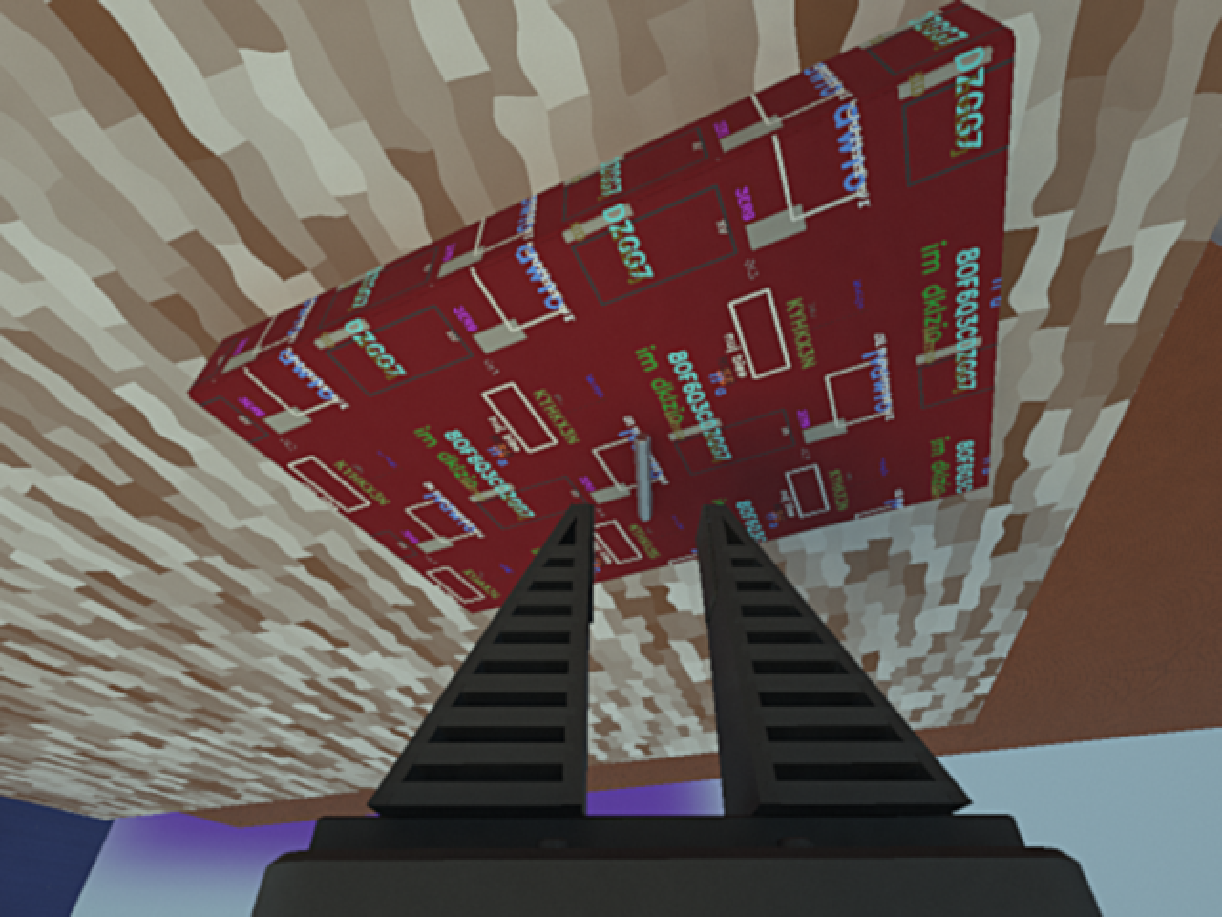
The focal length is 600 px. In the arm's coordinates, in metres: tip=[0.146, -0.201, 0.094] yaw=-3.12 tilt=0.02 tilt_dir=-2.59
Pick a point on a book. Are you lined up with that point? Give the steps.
Book: at (673, 319)
Spot straight below the gripper: (633, 352)
Gap right in the image ~ 0.011 m
Gap up in the image ~ 0.012 m
Image right, in the arm's axes = (cos(yaw), sin(yaw)) = (cos(-3.12), sin(-3.12)) = (-1.000, -0.022)
Image up, in the arm's axes = (-sin(yaw), cos(yaw)) = (0.022, -1.000)
Move = gap right * image right + gap up * image up = 0.011 * (-1.000, -0.022) + 0.012 * (0.022, -1.000) = (-0.011, -0.012) m
Target = tip + move = (0.146, -0.201) + (-0.011, -0.012) = (0.135, -0.213) m
Distance to move = sqrt((-0.011)**2 + (-0.012)**2) = 0.016 m
Lined up (within 0.02 m)? 0.016 < 0.02, so yes
